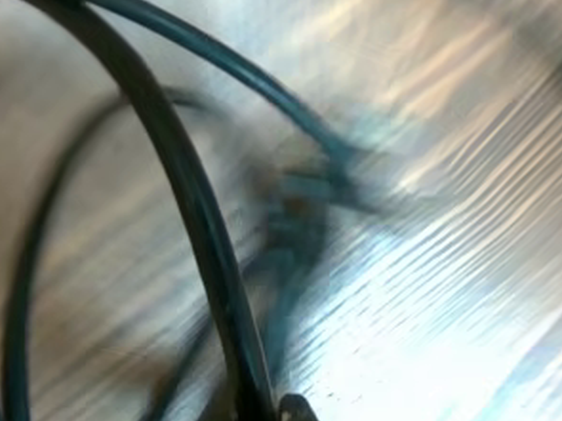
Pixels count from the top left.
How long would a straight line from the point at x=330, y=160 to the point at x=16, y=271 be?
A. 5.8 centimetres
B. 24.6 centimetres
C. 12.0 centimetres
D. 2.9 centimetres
C. 12.0 centimetres
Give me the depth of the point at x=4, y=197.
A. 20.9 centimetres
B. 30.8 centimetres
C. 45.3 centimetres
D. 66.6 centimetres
A. 20.9 centimetres
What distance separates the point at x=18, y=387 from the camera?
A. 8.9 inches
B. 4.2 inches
A. 8.9 inches
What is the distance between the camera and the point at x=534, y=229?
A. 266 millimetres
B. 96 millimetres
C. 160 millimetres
A. 266 millimetres
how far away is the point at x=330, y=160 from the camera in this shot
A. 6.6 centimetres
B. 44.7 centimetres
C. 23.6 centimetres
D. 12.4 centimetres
C. 23.6 centimetres
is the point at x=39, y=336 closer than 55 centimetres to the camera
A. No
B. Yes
B. Yes
